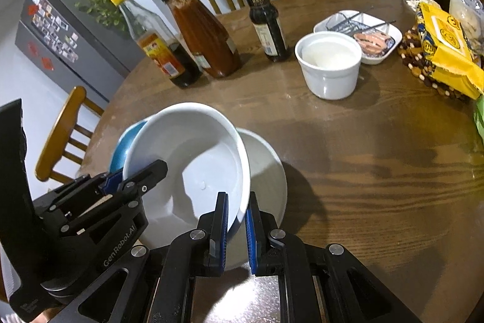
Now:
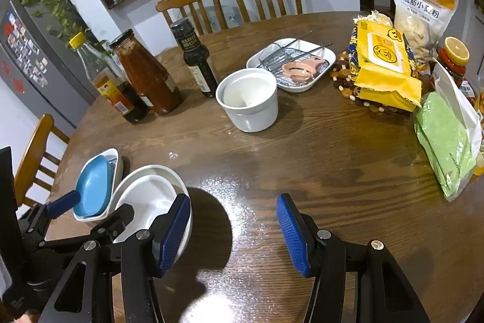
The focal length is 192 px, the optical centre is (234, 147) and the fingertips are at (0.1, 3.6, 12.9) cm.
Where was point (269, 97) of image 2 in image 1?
[356, 62]
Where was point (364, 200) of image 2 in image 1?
[438, 183]
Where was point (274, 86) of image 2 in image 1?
[358, 52]
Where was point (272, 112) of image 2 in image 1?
[353, 80]
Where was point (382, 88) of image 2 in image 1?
[454, 71]
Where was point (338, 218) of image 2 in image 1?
[417, 199]
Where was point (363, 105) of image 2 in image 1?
[431, 86]
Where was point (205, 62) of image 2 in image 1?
[274, 21]
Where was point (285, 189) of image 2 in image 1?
[369, 164]
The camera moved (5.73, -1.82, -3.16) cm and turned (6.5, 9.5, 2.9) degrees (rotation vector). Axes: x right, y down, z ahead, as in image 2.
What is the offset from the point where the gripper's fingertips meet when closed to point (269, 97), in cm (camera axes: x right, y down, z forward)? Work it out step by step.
Same point in image 1: (356, 62)
Lens distortion: too large to triangulate
Depth by eye ~ 22.4 cm
Right of the camera ~ 4.3 cm
Down from the camera ~ -6.1 cm
From the fingertips = (right, down, depth) - fingertips = (4.3, -6.1, 22.4) - (0.1, 3.6, 12.9) = (4.2, -9.7, 9.5) cm
Between the fingers? no
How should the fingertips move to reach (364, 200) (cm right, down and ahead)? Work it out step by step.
Same point in image 1: (438, 183)
Lens distortion: too large to triangulate
Depth by eye ~ 18.1 cm
Right of the camera ~ 15.4 cm
Down from the camera ~ 6.2 cm
From the fingertips = (right, down, depth) - fingertips = (15.4, 6.2, 18.1) - (0.1, 3.6, 12.9) = (15.3, 2.6, 5.2) cm
Between the fingers? no
